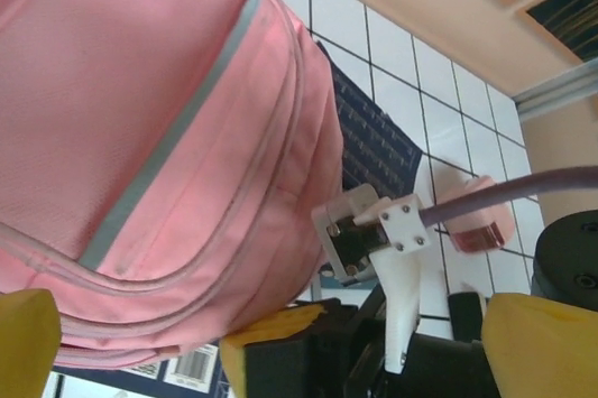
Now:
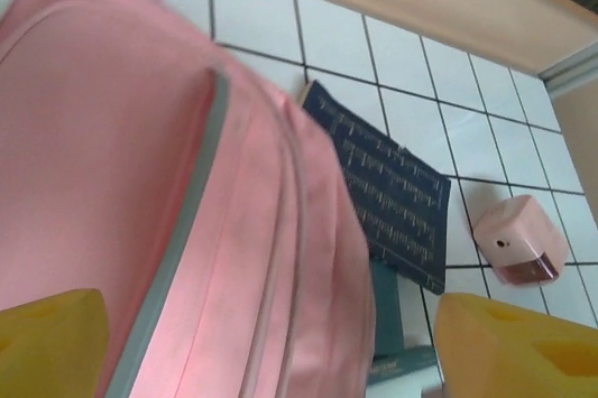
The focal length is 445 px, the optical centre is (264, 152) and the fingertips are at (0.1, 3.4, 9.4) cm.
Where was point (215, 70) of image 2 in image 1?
out of view
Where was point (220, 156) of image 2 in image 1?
[247, 37]
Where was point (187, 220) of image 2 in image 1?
[216, 75]
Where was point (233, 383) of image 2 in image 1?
[227, 194]
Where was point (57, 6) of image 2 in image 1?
out of view
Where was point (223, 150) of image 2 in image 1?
[250, 35]
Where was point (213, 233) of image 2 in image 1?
[232, 91]
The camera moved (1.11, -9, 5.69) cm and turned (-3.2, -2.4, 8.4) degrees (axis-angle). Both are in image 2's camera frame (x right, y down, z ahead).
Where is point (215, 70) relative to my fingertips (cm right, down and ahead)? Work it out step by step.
Match in image 1: out of view, so can't triangulate
Depth by eye ≈ 24.0 cm
Right of the camera = (x − centre x) × depth ÷ focal length = (215 − 264) × 24.0 ÷ 445 = -2.6 cm
Down from the camera = (y − centre y) × depth ÷ focal length = (70 − 152) × 24.0 ÷ 445 = -4.4 cm
From the fingertips = (right, down, depth) − fingertips = (-2.6, -4.4, 24.0) − (0.1, 3.4, 9.4) = (-2.7, -7.8, 14.6) cm
Between the fingers? no
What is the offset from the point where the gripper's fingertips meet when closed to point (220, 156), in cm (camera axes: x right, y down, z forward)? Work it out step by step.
Match in image 1: (247, 37)
Lens distortion: small
With the camera's turn undone = (247, 37) rotated by (3.2, 2.4, -8.4) degrees = (247, 13)
Disparity in y = 13 − 156 = -143 px
Pixels from centre = 13 − 152 = -139 px
Depth = (focal length × move down − pixels from centre × move ahead) ÷ disparity = (445 × (-9) − (-139) × 5.69) ÷ (-143) = (-4005 − (-790.91)) ÷ (-143) = -3214.09 ÷ (-143) = 22.5 cm
Right of the camera = (x − centre x) × depth ÷ focal length = (220 − 264) × 22.5 ÷ 445 = -2.2 cm
Down from the camera = (y − centre y) × depth ÷ focal length = (156 − 152) × 22.5 ÷ 445 = 0.2 cm
From the fingertips = (right, down, depth) − fingertips = (-2.2, 0.2, 22.5) − (0.1, 3.4, 9.4) = (-2.3, -3.2, 13.1) cm
Between the fingers? no
